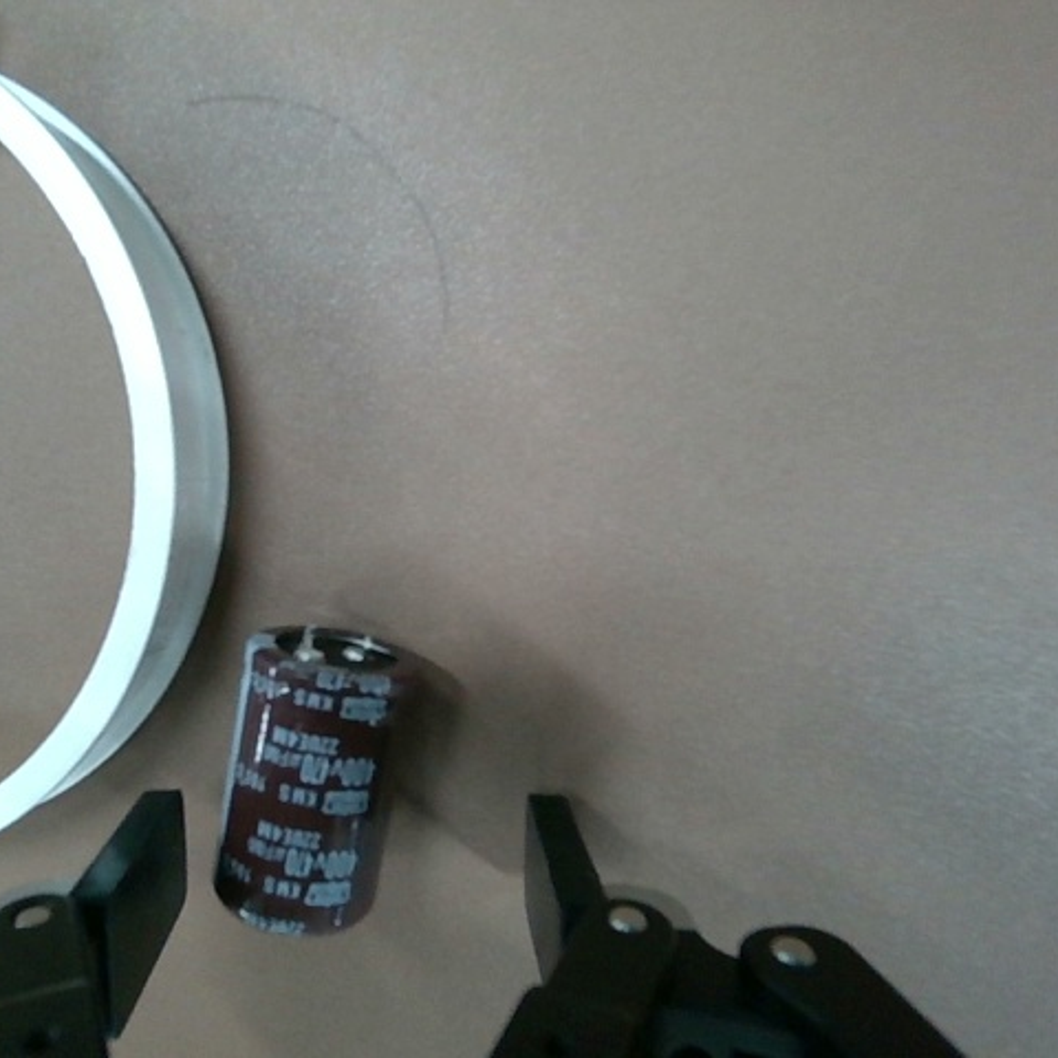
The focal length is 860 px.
Give me the width of the electrolytic capacitor, please. Use millimetres.
26 millimetres

If you measured the electrolytic capacitor with a tape, what would you get along its longest side in millimetres?
50 millimetres

